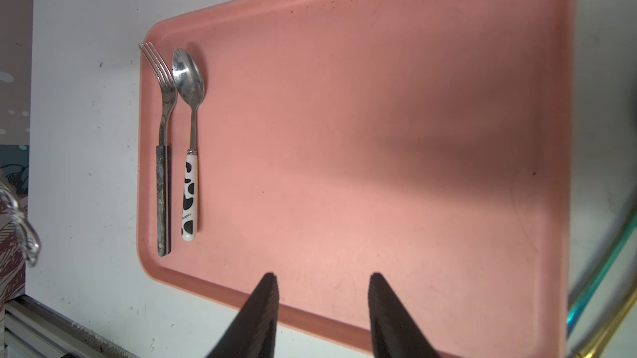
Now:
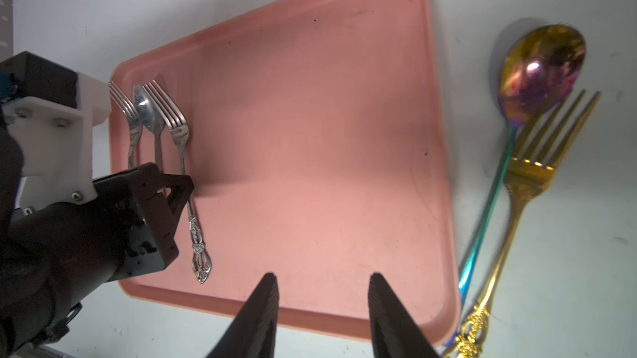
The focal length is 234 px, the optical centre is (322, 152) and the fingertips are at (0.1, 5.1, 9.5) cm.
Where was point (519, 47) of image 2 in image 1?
out of view
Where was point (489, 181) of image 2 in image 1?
[612, 217]
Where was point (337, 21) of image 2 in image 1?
[435, 0]
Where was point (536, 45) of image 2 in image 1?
out of view
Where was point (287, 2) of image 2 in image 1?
out of view
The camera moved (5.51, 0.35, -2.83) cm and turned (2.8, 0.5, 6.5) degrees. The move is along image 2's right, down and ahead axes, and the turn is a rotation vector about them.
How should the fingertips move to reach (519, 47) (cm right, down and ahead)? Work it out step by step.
Same point in image 1: out of view, so can't triangulate
Depth by eye ≈ 14.5 cm
Right of the camera ≈ 12.2 cm
Down from the camera ≈ -6.1 cm
Offset = (right, down, depth) − fingertips = (12.2, -6.1, 14.5) − (0.1, 5.1, 9.5) = (12.1, -11.2, 5.0) cm
Is that point where the fingertips would close? no
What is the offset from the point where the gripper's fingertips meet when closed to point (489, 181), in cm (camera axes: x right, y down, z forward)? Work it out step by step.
Same point in image 1: (612, 217)
Lens distortion: small
Without the rotation = (612, 217) rotated by (-2.8, -0.5, -6.5) degrees = (616, 195)
Parallax in x = 616 − 489 = 127 px
Pixels from centre = 616 − 322 = 294 px
Depth = (focal length × move right − pixels from centre × move ahead) / parallax = (234 × 5.51 − 294 × (-2.83)) / 127 = (1289.34 − (-832.02)) / 127 = 2121.36 / 127 = 16.7 cm
Right of the camera ≈ 11.9 cm
Down from the camera ≈ 1.9 cm
Offset = (right, down, depth) − fingertips = (11.9, 1.9, 16.7) − (0.1, 5.1, 9.5) = (11.8, -3.2, 7.2) cm
Is that point where the fingertips would close? no
